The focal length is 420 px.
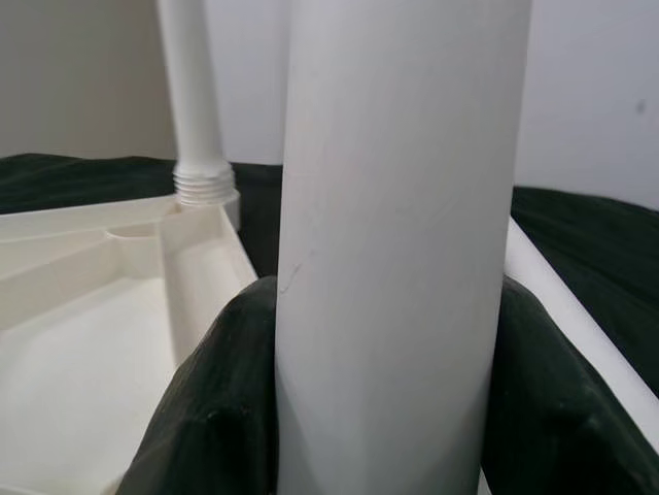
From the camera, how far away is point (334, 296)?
61 millimetres

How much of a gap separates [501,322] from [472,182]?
0.94 inches

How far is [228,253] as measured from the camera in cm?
40.9

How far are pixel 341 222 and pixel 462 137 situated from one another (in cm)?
2.1

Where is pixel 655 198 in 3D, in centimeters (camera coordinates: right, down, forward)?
(33.0, -4.4, 41.9)

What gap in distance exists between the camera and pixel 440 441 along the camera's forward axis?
2.43 inches

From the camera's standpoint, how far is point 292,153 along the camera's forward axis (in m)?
0.064

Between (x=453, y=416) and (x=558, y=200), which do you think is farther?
(x=558, y=200)

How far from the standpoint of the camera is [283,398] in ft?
0.214

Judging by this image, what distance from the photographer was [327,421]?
0.202 feet

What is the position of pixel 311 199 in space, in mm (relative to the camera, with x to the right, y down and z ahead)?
(-3, -6, 61)

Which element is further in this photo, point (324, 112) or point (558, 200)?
point (558, 200)

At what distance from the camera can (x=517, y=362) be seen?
0.060 meters

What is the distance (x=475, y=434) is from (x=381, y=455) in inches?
0.61

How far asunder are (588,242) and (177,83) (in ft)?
1.468

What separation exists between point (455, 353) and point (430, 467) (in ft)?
0.059

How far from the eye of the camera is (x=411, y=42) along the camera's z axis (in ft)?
0.187

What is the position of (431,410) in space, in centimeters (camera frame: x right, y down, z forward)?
(1.5, 2.5, 6.1)

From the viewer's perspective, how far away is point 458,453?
0.063 meters
